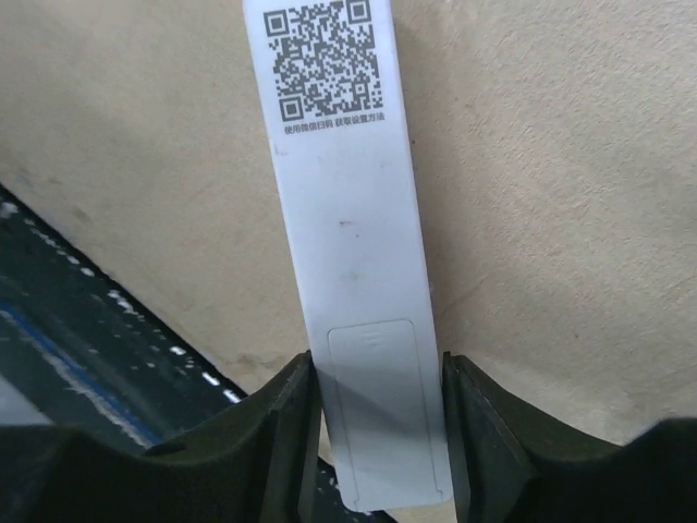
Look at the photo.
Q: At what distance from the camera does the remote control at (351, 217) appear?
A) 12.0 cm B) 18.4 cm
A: A
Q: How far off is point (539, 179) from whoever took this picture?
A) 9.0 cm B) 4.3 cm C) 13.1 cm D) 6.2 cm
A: C
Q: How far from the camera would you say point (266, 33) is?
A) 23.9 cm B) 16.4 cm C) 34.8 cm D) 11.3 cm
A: D
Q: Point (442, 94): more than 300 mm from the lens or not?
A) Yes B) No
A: B
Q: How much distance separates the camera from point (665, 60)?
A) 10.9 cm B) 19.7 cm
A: A
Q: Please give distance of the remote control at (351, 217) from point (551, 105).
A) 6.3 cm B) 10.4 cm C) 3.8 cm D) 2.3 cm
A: A
